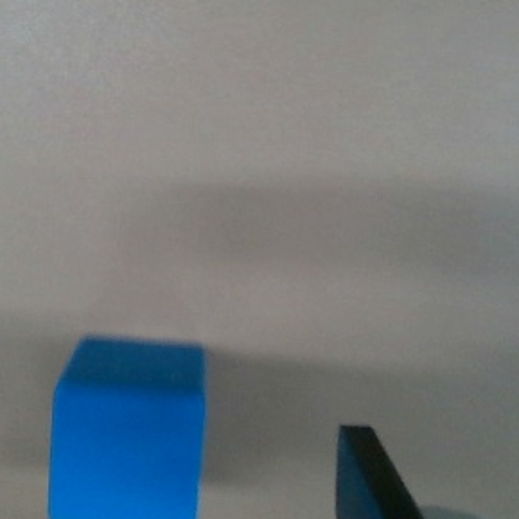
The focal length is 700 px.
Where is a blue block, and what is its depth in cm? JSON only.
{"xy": [128, 437], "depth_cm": 22.0}
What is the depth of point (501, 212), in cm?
25.6
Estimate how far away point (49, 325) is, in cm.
26.5
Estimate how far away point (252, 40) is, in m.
0.250
